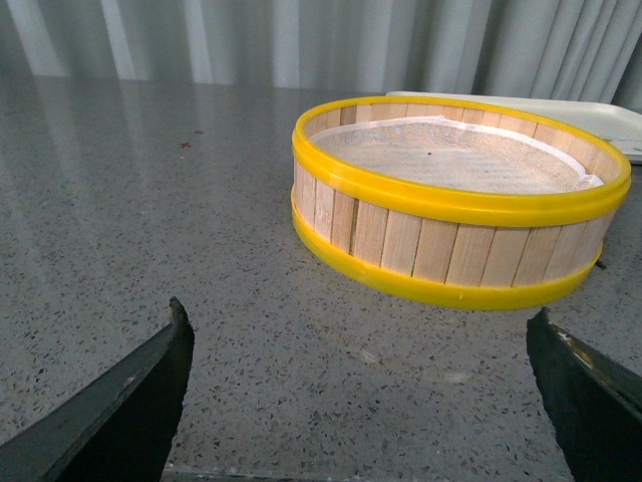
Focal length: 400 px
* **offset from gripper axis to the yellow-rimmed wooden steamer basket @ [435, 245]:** 1.9 inches right / 1.2 inches down
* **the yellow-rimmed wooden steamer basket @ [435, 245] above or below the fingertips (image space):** above
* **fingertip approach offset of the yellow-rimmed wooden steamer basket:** 3.8 inches
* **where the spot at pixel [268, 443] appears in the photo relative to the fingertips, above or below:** below
